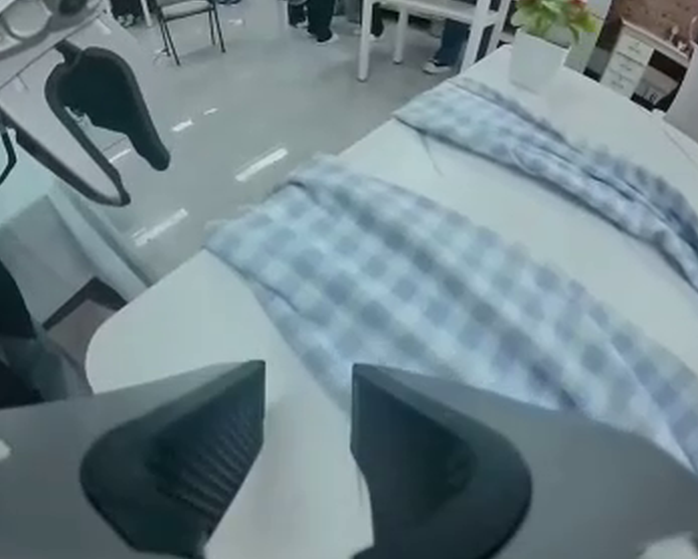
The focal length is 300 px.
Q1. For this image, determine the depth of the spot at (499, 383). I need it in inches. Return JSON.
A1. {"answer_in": 5.4}

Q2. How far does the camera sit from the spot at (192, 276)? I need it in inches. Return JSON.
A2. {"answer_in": 6.2}

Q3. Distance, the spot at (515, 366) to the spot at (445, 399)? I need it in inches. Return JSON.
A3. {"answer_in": 3.3}

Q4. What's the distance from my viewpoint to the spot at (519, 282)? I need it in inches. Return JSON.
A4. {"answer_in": 6.6}

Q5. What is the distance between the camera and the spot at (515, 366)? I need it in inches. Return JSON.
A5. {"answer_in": 5.6}

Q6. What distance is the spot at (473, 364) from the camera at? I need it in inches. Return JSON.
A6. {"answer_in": 5.6}

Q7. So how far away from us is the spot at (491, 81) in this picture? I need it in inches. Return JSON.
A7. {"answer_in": 12.4}

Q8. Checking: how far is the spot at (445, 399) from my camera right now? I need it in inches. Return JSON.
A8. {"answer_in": 3.2}

